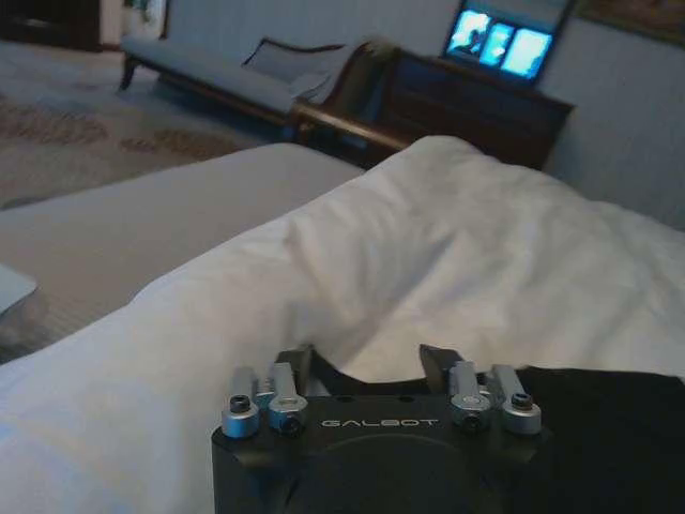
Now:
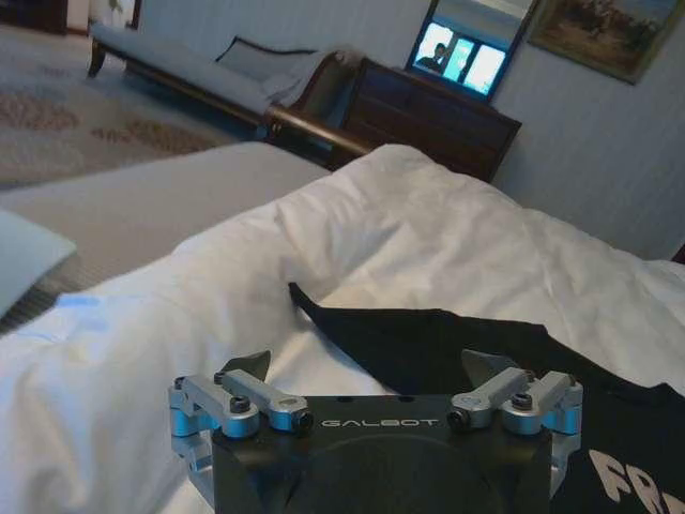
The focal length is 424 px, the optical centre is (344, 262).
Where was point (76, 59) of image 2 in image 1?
[109, 74]
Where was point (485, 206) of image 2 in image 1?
[551, 201]
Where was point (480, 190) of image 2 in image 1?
[540, 182]
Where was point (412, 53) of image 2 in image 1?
[446, 41]
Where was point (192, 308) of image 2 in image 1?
[98, 446]
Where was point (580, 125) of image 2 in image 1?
[641, 104]
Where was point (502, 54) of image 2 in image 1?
[545, 35]
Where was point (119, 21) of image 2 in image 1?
[149, 34]
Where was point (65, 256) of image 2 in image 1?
[20, 300]
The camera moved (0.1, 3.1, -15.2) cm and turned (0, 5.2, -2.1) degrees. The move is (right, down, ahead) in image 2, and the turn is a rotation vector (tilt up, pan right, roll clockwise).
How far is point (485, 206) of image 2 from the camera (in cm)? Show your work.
Same point in image 1: (551, 201)
Lens distortion: small
With the camera's turn undone = (551, 201) rotated by (0, -5.2, 2.1) degrees = (507, 210)
Disparity in x = 507 − 485 = 22 px
Pixels from centre = 507 − 344 = 163 px
Depth = (focal length × move right − pixels from centre × move ahead) ÷ disparity = (424 × 0.1 − 163 × (-15.2)) ÷ 22 = (42.4 − (-2477.6)) ÷ 22 = 2520 ÷ 22 = 114.5 cm
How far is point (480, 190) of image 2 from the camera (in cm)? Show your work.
Same point in image 1: (540, 182)
Lens distortion: small
With the camera's turn undone = (540, 182) rotated by (0, -5.2, 2.1) degrees = (498, 191)
Disparity in x = 498 − 480 = 18 px
Pixels from centre = 498 − 344 = 154 px
Depth = (focal length × move right − pixels from centre × move ahead) ÷ disparity = (424 × 0.1 − 154 × (-15.2)) ÷ 18 = (42.4 − (-2340.8)) ÷ 18 = 2383.2 ÷ 18 = 132.4 cm
